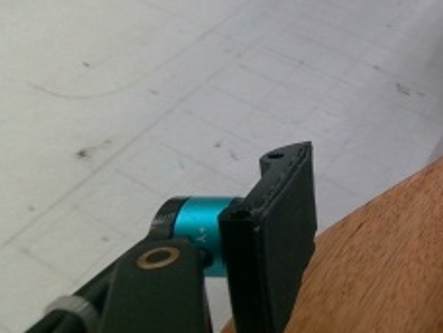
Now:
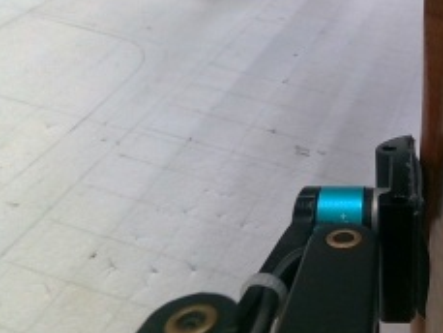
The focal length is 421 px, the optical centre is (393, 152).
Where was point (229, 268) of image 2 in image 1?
[333, 177]
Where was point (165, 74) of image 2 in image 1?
[280, 3]
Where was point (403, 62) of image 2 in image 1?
out of view
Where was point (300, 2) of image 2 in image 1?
out of view
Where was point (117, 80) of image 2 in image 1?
[238, 2]
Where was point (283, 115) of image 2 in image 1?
[386, 55]
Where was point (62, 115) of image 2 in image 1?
[192, 24]
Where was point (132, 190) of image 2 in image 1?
[251, 97]
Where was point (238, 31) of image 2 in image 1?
out of view
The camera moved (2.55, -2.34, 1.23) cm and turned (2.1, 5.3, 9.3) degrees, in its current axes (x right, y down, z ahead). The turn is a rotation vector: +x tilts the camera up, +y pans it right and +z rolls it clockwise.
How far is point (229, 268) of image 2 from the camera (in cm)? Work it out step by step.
In image 1: (333, 177)
Lens distortion: small
Without the rotation = (333, 177) rotated by (-2.1, -5.3, -9.3) degrees = (299, 206)
Parallax in x = 299 − 229 = 70 px
Pixels from centre = 299 − 393 = -94 px
Depth = (focal length × move right − pixels from centre × move ahead) ÷ parallax = (421 × 2.55 − (-94) × 1.23) ÷ 70 = (1073.55 − (-115.62)) ÷ 70 = 1189.17 ÷ 70 = 17.0 cm
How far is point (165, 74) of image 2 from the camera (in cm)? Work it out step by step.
In image 1: (280, 3)
Lens distortion: small
Without the rotation = (280, 3) rotated by (-2.1, -5.3, -9.3) degrees = (217, 39)
Parallax in x = 217 − 165 = 52 px
Pixels from centre = 217 − 393 = -176 px
Depth = (focal length × move right − pixels from centre × move ahead) ÷ parallax = (421 × 2.55 − (-176) × 1.23) ÷ 52 = (1073.55 − (-216.48)) ÷ 52 = 1290.03 ÷ 52 = 24.8 cm
